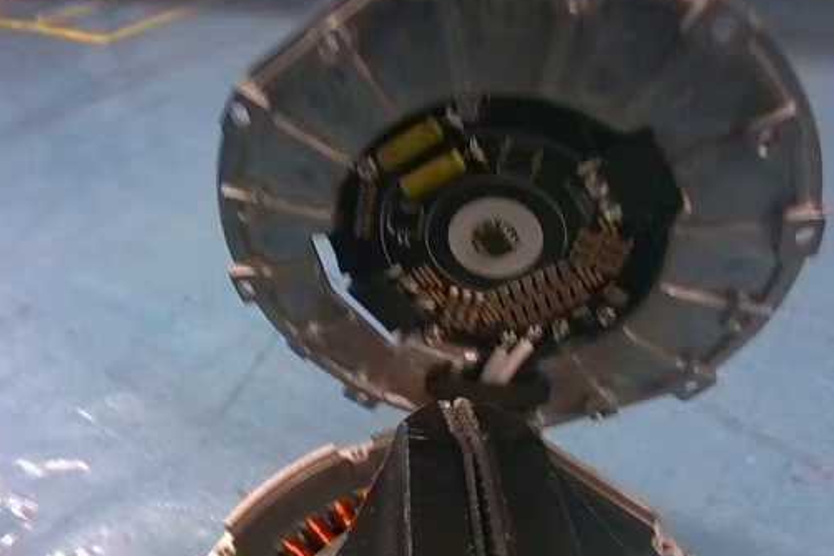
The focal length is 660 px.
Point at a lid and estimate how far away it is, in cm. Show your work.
Location: (519, 181)
Opposite edges: (220, 186), (819, 186)
Apparent span = 819 - 220 = 599 px
Real span ~ 8.6 cm
Distance from the camera = focal length * real span / apparent span = 660 * 8.6 / 599 = 9.5 cm
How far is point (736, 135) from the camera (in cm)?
8.6
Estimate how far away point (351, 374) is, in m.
0.131
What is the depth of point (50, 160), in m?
0.388
